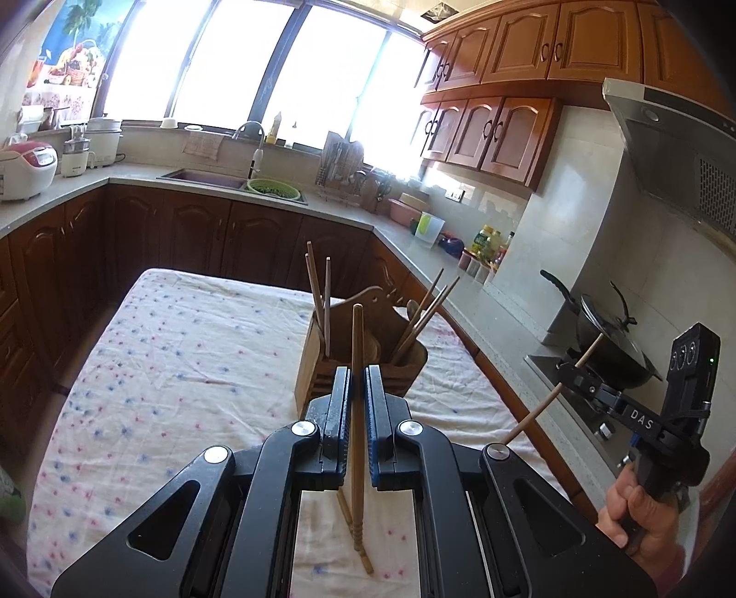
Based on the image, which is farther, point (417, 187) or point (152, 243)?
point (417, 187)

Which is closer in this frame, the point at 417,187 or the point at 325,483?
the point at 325,483

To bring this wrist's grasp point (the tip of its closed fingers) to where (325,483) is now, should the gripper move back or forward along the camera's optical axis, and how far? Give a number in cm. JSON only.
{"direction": "back", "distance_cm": 6.5}

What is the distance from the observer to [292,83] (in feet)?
4.840

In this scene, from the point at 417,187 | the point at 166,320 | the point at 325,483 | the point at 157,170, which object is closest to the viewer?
the point at 325,483

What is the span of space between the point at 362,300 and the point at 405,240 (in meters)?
1.056

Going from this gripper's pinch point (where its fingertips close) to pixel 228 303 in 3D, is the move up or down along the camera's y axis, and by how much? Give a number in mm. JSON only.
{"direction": "up", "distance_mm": 33}

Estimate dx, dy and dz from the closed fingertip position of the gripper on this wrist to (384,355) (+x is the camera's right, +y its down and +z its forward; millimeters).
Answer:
(41, 39, 258)

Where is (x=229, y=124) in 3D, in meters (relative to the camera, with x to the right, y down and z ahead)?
(-0.851, -1.208, 1.520)

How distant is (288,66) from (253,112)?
0.422 m

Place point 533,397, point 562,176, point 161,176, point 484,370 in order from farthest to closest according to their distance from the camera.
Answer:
point 161,176
point 562,176
point 484,370
point 533,397

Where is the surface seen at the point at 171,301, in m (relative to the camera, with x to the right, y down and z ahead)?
(-0.349, -0.003, 0.463)

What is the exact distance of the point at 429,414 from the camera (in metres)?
0.441

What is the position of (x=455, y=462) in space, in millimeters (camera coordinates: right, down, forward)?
(26, 41, 62)

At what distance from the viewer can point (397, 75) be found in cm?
159.2

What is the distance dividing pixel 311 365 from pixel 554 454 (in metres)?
0.502

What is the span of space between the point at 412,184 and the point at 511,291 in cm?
129.7

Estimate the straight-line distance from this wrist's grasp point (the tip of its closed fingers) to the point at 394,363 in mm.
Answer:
249

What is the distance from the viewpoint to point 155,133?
124.6 centimetres

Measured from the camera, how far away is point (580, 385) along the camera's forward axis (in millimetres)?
169

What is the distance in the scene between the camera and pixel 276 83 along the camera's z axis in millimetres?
1447

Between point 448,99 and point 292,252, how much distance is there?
4.240ft

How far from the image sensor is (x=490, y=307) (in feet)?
2.912

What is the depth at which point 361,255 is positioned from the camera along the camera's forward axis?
4.823 feet

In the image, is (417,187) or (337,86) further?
(417,187)

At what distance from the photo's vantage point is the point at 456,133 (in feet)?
4.107

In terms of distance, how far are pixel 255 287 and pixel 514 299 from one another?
867 mm
